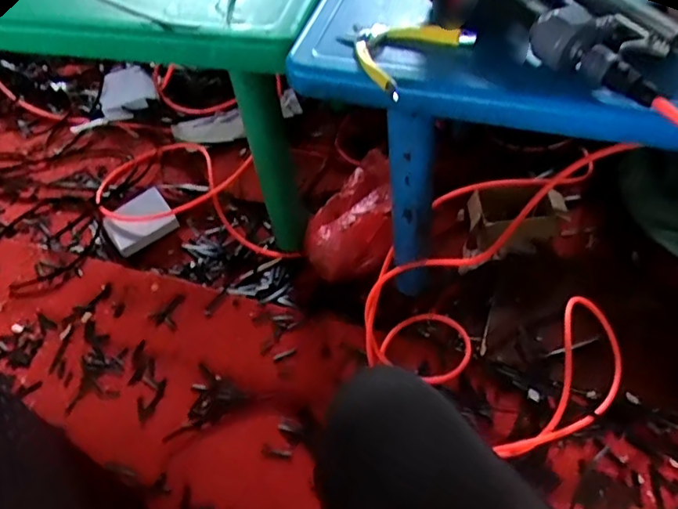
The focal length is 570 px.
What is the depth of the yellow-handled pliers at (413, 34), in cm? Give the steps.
Edge pixels: (336, 38), (476, 38)
Physical span across the line of sight: about 14.4 cm
Span in the image = 476 - 336 = 140 px
Depth = focal length * physical span / span in the image = 570 * 14.4 / 140 = 58.6 cm
